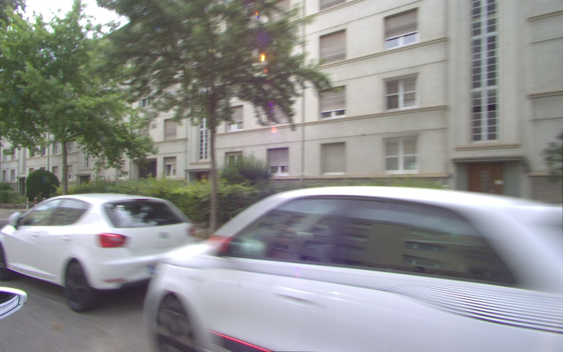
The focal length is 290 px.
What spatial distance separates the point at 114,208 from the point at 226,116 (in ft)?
25.2

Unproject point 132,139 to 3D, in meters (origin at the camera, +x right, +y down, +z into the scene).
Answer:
(-8.54, -2.30, 16.43)

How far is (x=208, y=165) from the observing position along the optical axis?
21138 mm

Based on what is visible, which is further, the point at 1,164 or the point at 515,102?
the point at 1,164

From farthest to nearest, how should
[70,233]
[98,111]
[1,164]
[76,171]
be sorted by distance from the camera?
[1,164], [76,171], [98,111], [70,233]

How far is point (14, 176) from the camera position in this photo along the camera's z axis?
139 feet

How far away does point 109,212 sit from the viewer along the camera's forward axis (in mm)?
3764

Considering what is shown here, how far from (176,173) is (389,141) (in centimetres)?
1602

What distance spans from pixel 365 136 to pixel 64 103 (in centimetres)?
1376

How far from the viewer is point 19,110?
13.5 metres

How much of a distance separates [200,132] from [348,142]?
12014 millimetres

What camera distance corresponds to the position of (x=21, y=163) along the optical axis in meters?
40.8

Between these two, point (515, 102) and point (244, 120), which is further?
point (244, 120)

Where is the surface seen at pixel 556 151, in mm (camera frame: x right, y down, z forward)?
(10526, -1087, 11015)

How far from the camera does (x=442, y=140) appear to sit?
13.1m

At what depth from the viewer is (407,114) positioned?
13.9 m

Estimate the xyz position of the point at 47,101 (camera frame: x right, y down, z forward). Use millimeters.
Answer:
(-10505, -3437, 12882)

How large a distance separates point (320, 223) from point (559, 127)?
43.0 ft

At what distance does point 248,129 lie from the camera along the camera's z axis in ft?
62.6

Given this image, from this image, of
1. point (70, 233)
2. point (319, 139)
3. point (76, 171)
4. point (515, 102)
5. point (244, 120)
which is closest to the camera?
point (70, 233)

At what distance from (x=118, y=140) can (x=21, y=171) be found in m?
39.0

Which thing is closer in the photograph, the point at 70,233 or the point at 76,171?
the point at 70,233

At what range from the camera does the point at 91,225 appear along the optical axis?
373 centimetres
